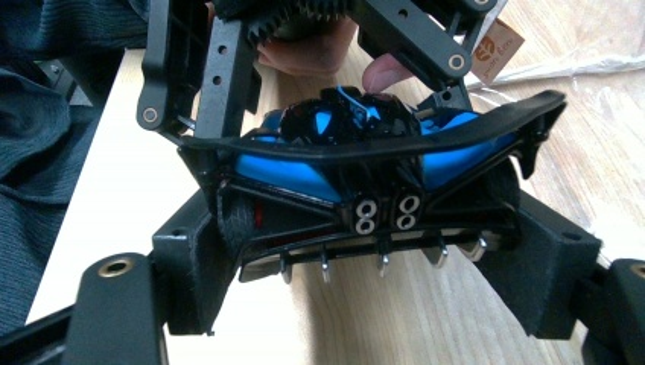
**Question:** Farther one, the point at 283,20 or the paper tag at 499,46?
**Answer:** paper tag at 499,46

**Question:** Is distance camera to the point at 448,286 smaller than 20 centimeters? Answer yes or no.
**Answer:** yes

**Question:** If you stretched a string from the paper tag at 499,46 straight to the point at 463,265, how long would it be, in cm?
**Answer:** 11.0

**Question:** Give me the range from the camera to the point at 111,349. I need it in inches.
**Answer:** 1.9

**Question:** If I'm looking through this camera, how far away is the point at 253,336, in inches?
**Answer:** 5.6

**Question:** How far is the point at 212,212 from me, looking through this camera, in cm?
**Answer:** 7.9

